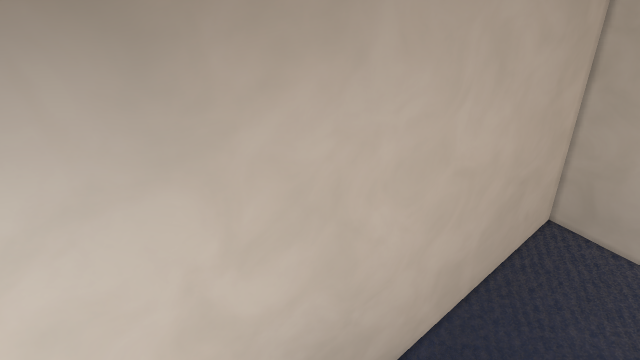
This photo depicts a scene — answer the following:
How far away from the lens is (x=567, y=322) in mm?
2465

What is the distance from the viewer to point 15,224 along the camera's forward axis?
851mm

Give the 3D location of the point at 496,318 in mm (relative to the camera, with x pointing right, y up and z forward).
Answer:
(1057, -829, 2546)

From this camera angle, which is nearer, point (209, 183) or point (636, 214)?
point (209, 183)

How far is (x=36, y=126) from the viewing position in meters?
0.798

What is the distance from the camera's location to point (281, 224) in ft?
4.385

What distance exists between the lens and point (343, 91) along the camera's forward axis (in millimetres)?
1251

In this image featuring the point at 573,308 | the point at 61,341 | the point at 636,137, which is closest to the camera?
the point at 61,341

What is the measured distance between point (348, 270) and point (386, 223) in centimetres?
24.3

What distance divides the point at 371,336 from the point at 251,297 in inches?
36.54

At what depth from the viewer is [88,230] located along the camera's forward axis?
0.951m

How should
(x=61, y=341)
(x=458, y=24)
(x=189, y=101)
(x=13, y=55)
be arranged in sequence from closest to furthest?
(x=13, y=55) < (x=189, y=101) < (x=61, y=341) < (x=458, y=24)

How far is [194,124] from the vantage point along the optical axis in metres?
0.999

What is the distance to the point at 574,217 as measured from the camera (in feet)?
9.488

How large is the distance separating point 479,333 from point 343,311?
1123 millimetres

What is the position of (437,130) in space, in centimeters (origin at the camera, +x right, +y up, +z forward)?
(45.7, 19.3, 165.5)

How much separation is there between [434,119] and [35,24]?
4.181 ft

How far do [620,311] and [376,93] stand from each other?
2.192 meters

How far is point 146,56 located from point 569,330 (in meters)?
2.614

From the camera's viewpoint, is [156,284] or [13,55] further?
[156,284]

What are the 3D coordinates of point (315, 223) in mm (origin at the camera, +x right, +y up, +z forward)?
(-15, -147, 1439)

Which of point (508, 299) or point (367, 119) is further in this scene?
point (508, 299)

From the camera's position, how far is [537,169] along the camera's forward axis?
2503mm
